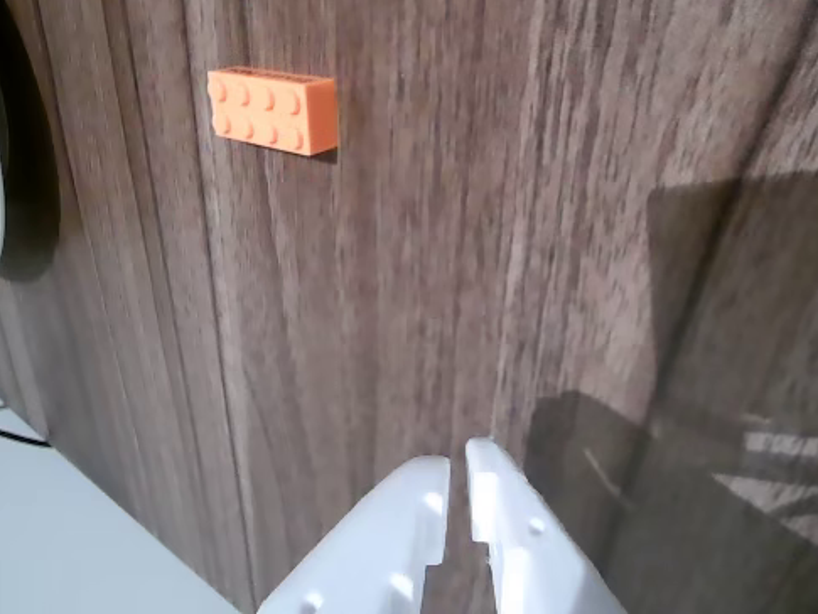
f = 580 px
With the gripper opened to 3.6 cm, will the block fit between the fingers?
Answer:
yes
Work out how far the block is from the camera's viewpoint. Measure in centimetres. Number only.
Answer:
14.3
